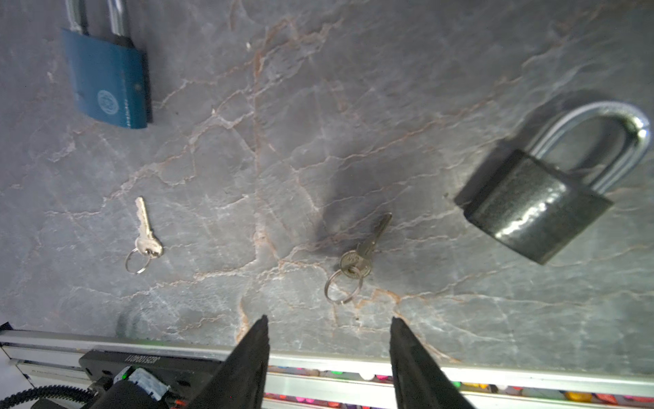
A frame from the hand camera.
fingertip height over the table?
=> 3.2 cm
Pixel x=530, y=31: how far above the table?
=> 0.0 cm
